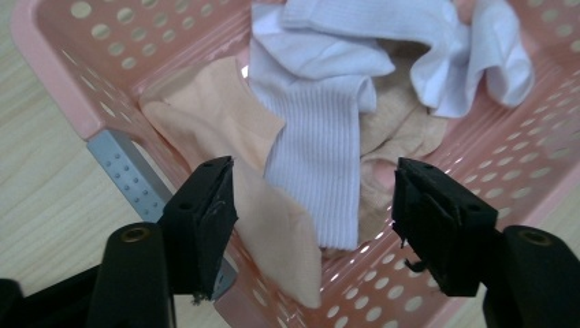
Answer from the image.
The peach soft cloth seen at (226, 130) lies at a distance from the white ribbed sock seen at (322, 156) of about 6 centimetres.
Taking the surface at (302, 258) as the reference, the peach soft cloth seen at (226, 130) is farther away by 4 centimetres.
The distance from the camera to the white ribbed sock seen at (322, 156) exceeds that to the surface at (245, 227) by 4 centimetres.
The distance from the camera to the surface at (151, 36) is 18 centimetres.
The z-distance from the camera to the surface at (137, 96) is 20 centimetres.
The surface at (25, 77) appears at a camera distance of 20 centimetres.
